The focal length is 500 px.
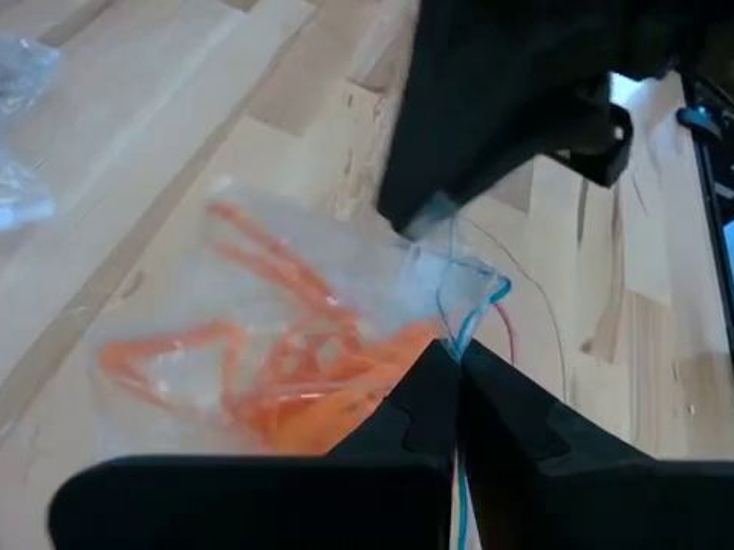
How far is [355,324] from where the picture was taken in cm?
28.4

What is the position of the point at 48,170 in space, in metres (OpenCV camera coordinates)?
(-0.175, -0.058, 0.284)

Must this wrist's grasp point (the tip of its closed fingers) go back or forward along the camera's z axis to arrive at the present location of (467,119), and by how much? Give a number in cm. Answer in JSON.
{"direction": "forward", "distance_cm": 2.5}

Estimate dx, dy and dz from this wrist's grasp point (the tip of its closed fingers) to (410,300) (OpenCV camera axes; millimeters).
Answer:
(9, -5, 195)

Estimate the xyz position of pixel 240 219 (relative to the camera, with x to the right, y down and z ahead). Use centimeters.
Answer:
(-7.5, -3.3, 30.2)

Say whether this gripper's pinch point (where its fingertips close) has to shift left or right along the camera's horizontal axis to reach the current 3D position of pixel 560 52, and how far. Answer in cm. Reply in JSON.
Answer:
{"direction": "right", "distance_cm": 3.2}

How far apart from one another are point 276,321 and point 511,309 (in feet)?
0.504

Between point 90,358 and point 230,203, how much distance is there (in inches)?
4.54

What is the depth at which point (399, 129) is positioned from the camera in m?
0.145

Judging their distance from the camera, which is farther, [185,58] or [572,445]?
[185,58]

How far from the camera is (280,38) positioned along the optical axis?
1.319ft

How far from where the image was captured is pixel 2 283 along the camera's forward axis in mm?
246

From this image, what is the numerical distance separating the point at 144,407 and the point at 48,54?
212 mm

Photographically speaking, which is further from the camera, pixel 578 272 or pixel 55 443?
pixel 578 272

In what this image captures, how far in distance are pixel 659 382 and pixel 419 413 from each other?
326 millimetres

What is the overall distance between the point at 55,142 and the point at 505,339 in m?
0.290

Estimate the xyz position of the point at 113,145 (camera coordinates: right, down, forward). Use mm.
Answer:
(-149, -77, 304)

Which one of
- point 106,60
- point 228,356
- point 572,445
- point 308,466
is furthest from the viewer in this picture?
point 106,60

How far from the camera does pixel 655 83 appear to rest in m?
0.559

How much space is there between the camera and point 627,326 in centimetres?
34.4

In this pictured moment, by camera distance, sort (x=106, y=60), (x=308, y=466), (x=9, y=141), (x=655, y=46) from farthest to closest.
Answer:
1. (x=106, y=60)
2. (x=9, y=141)
3. (x=655, y=46)
4. (x=308, y=466)

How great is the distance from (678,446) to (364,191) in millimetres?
265

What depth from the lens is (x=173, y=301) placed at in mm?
264

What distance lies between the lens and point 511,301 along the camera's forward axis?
327 mm

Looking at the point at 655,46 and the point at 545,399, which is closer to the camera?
the point at 545,399

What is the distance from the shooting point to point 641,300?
1.189 ft

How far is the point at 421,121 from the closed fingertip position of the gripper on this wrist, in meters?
0.072
